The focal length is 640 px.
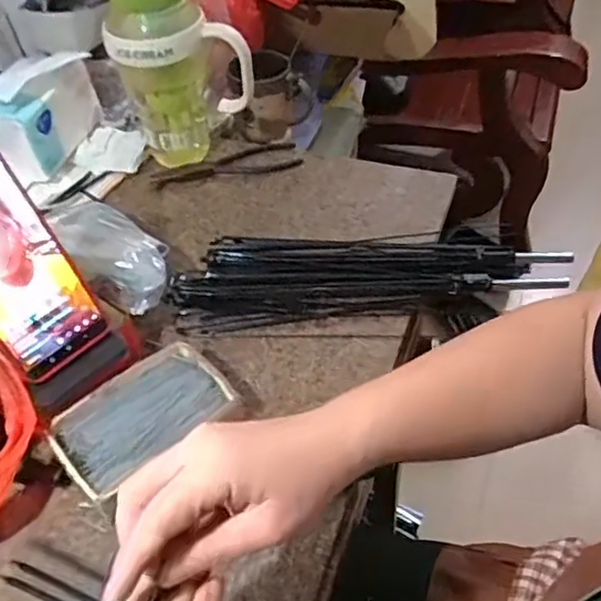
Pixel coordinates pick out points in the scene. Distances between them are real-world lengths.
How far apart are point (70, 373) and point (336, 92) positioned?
0.885 metres

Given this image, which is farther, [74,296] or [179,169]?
[179,169]

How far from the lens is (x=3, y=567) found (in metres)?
0.449

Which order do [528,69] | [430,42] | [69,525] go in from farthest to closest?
[528,69] → [430,42] → [69,525]

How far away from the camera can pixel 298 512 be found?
0.309 m

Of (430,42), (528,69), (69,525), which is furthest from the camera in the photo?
(528,69)

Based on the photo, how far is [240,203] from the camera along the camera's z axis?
727mm

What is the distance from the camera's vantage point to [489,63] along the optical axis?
127.2 centimetres

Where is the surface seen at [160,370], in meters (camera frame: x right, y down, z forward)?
(-0.116, 0.058, 0.532)

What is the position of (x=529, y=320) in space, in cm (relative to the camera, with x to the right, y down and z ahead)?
(14.3, 1.3, 40.1)

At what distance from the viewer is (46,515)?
1.563 ft

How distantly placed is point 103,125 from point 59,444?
469mm

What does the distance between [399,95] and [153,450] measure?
1387mm

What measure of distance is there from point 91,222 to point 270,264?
172mm

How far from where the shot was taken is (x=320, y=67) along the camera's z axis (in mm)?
1145

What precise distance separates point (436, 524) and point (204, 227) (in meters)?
0.394

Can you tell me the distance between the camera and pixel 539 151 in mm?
1651

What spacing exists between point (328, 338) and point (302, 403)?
75 millimetres

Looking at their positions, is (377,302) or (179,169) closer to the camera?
(377,302)

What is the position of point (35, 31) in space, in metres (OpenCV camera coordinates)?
(-0.325, -0.331, 0.791)

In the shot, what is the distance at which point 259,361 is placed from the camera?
56.6 cm

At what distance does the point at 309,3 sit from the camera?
103.0 centimetres

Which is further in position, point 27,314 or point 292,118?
point 292,118
